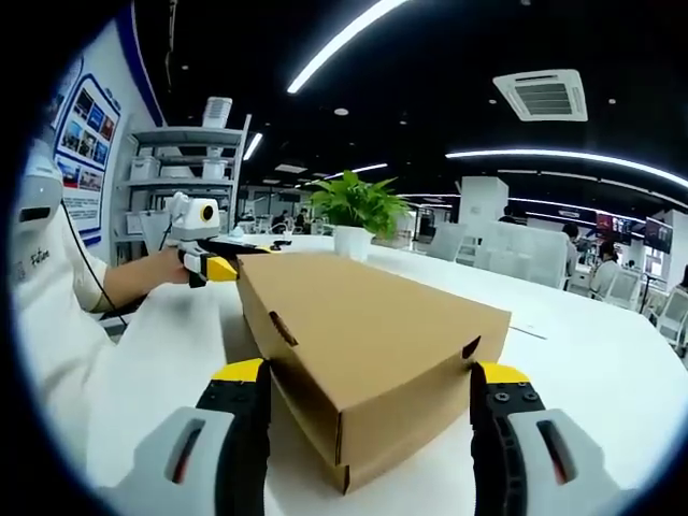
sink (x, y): Not in view.
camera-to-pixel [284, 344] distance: 3.9 inches.
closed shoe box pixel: [366, 328]
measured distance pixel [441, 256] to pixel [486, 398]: 76.7 inches.
